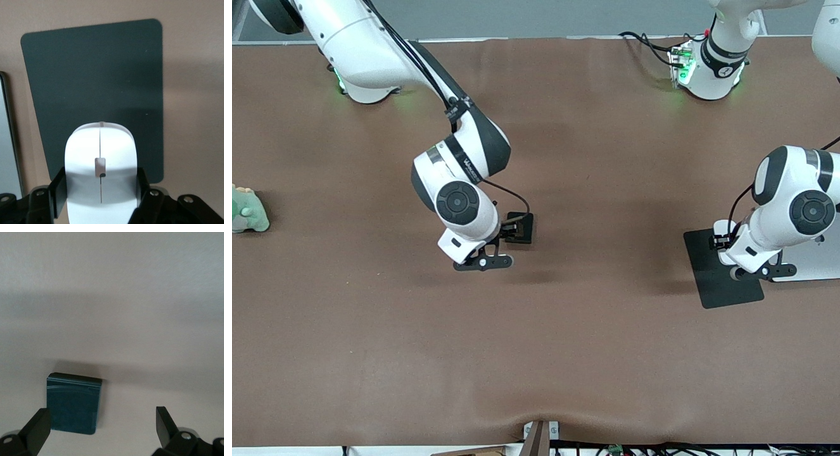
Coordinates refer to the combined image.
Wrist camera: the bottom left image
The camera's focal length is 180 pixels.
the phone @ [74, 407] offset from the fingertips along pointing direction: 8 centimetres.
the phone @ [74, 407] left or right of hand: Left.
